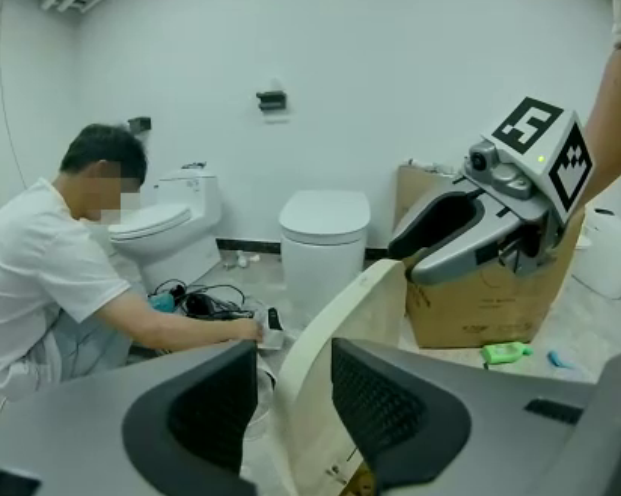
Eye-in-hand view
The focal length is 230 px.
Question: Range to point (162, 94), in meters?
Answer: 1.407 meters

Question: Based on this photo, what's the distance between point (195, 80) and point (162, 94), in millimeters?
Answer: 343 millimeters

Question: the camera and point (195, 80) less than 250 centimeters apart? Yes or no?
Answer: yes

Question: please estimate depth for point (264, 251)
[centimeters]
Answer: 177.0 centimeters

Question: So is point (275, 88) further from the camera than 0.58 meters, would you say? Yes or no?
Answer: yes

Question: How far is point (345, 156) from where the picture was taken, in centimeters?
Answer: 145.2 centimeters

